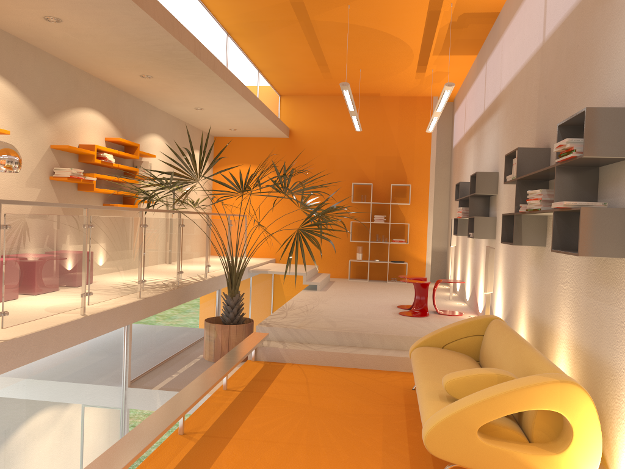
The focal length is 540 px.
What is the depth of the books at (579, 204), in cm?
310.5
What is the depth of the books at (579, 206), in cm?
309.4
